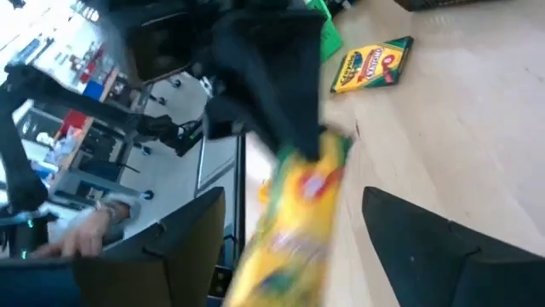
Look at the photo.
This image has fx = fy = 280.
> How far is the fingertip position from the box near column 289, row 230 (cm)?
2.2 cm.
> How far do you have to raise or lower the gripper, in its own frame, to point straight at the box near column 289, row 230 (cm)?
Down by 2.0 cm.
